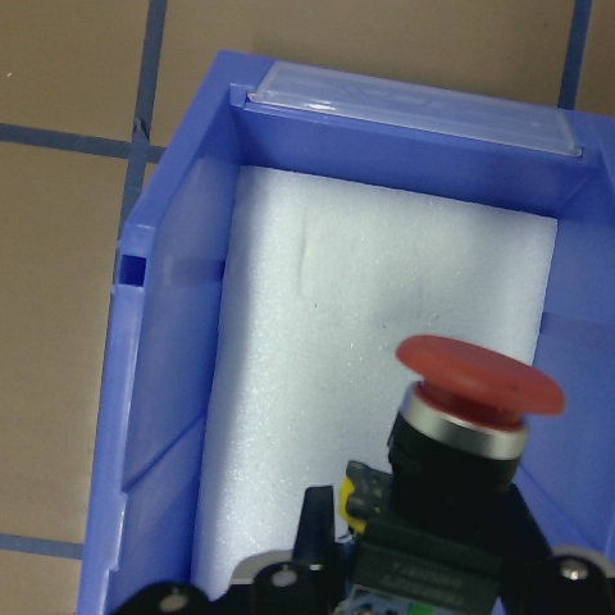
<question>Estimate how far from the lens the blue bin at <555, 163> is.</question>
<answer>About 28 cm from the camera.</answer>
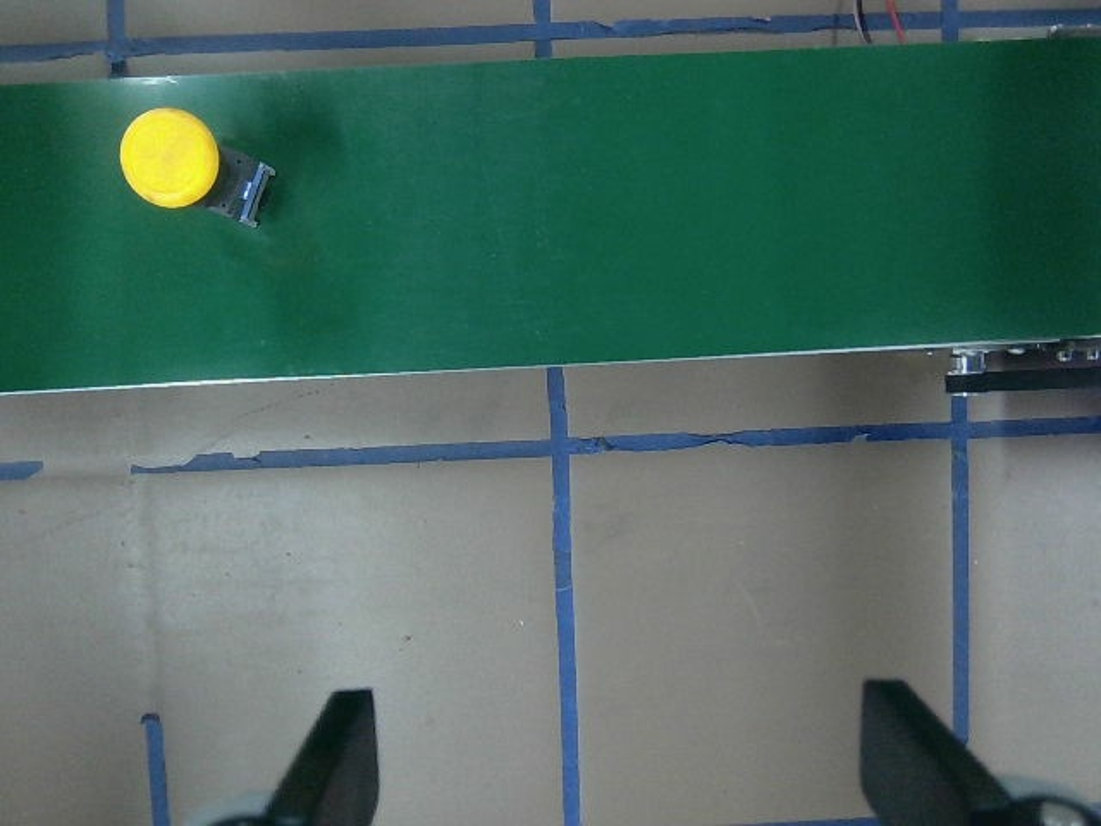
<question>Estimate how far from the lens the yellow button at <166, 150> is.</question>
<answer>About 35 cm from the camera.</answer>
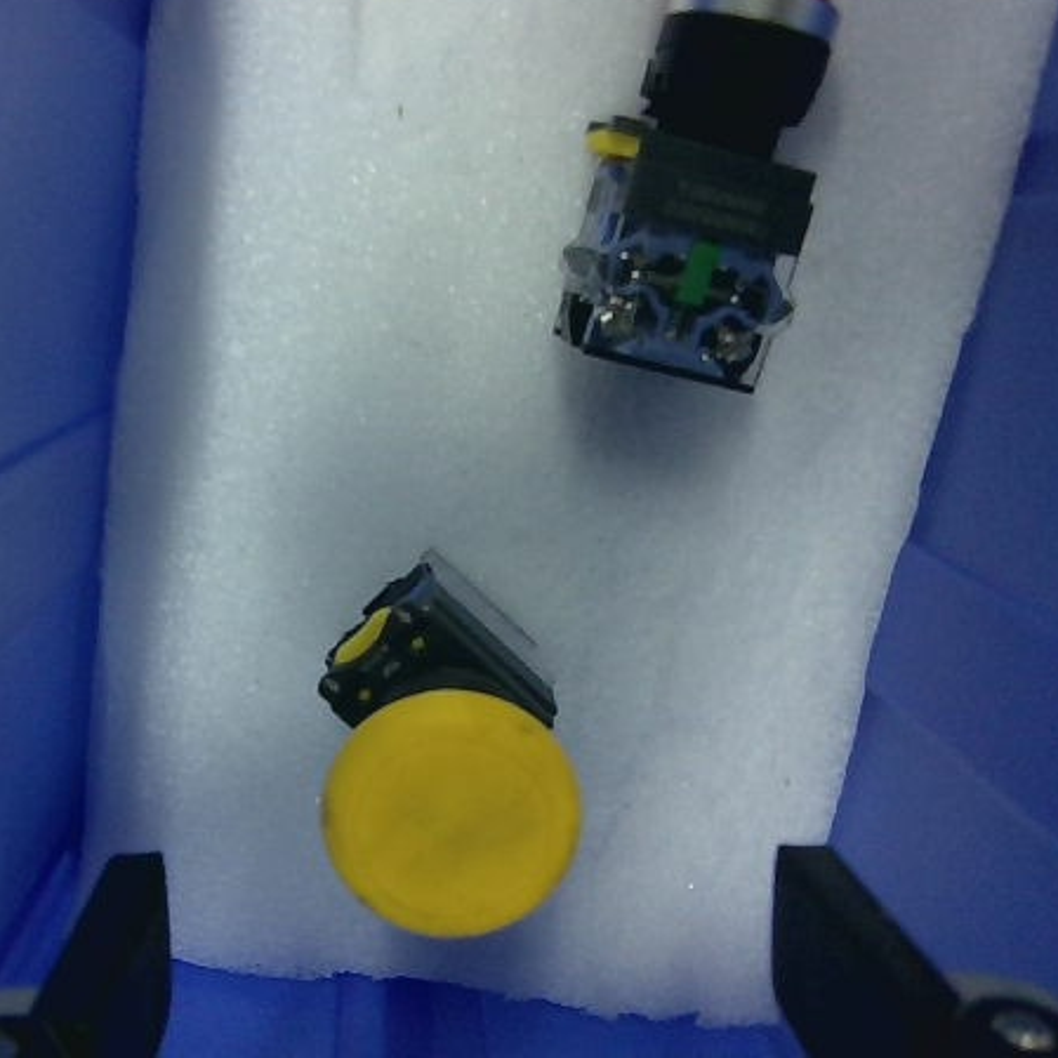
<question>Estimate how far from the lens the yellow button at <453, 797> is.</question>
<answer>About 16 cm from the camera.</answer>
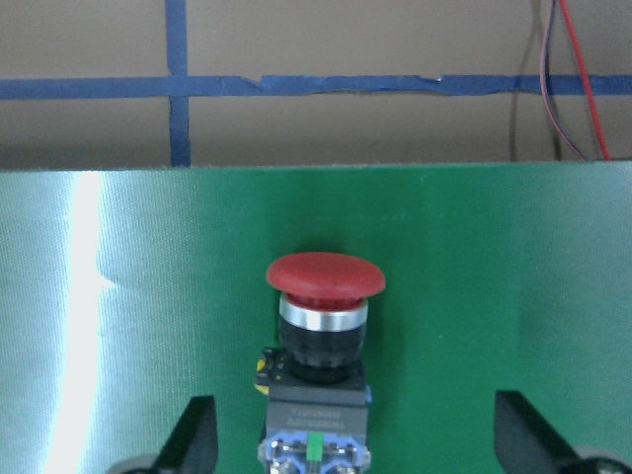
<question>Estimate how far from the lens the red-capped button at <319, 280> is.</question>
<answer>About 15 cm from the camera.</answer>
